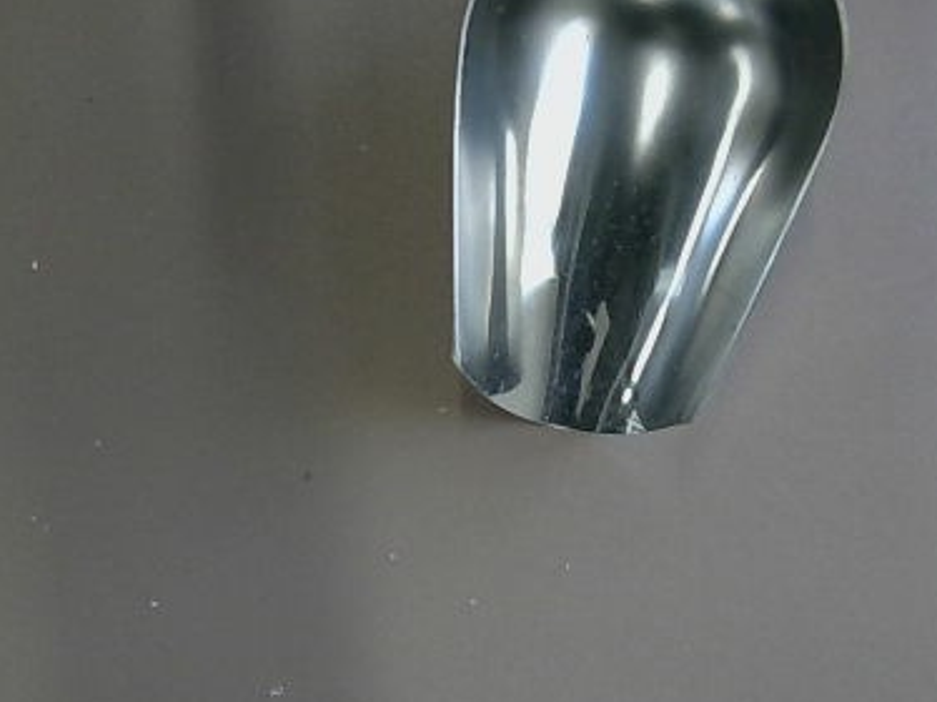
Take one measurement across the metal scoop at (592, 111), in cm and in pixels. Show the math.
Physical size ≈ 9.5 cm
Opposite edges: (456, 108), (830, 118)
Size in pixels = √((830 − 456)² + (118 − 108)²) = 374 px
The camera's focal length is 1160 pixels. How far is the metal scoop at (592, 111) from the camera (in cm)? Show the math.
Depth = focal length × physical size / size in pixels = 1160 × 9.5 / 374 = 29.5 cm
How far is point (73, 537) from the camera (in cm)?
32.9
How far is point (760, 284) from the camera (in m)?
0.308
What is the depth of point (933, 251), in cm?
33.1
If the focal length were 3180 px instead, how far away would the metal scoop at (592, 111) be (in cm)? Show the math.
Depth = focal length × physical size / size in pixels = 3180 × 9.5 / 374 = 80.8 cm
